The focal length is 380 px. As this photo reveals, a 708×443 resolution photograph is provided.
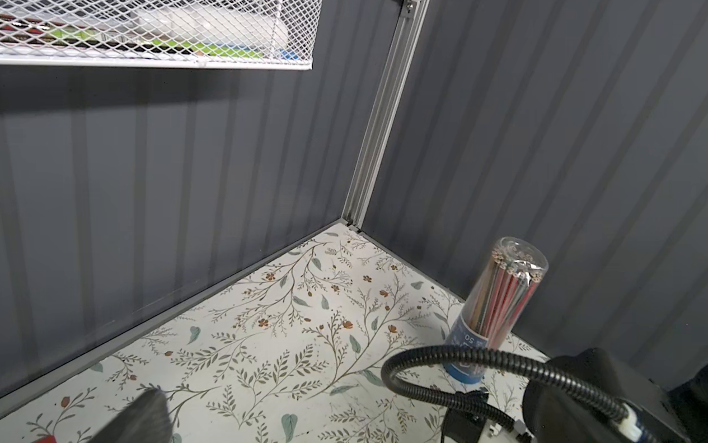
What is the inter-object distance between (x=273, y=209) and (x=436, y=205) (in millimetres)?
326

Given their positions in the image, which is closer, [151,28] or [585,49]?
[151,28]

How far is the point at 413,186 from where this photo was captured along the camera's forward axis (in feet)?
2.546

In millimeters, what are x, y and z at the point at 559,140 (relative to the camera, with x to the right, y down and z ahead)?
(331, -123, 604)

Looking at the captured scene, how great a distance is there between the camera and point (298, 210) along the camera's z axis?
0.701m

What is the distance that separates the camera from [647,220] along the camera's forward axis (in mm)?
572

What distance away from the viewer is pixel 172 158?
16.73 inches

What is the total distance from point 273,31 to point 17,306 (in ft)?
1.147

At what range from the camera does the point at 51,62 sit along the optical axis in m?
0.186

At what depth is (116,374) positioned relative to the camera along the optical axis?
1.409 ft

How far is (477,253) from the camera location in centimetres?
73.9

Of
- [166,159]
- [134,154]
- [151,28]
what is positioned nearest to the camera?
[151,28]

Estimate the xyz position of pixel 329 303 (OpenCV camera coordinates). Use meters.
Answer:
(-0.039, 0.120, 0.610)

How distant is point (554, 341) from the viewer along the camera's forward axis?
0.705 meters

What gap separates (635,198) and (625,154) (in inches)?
2.55

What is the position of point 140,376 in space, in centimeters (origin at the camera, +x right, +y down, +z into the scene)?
(-24.1, 16.2, 43.6)

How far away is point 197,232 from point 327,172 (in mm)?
277

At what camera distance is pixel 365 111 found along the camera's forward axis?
0.726 metres

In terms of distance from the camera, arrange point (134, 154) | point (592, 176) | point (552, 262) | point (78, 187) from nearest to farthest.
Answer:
point (78, 187) < point (134, 154) < point (592, 176) < point (552, 262)

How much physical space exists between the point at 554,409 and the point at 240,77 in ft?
1.469

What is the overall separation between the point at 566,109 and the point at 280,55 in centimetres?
47.9

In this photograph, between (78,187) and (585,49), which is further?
(585,49)
